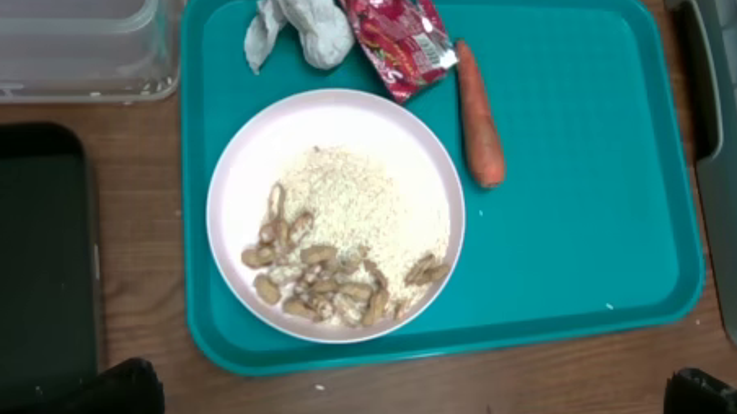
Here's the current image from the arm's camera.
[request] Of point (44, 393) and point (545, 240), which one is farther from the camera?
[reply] When point (545, 240) and point (44, 393) are compared by camera distance, the farther is point (545, 240).
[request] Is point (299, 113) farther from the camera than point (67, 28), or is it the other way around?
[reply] Of point (299, 113) and point (67, 28), the one with the larger depth is point (299, 113).
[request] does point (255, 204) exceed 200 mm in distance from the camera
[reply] Yes.
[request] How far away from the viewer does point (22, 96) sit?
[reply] The camera's distance to point (22, 96) comes out to 390 mm.
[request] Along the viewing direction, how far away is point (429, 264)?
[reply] From the lens, point (429, 264) is about 397 mm away.
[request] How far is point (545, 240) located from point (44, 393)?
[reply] The estimated distance from point (44, 393) to point (545, 240) is 370 mm.
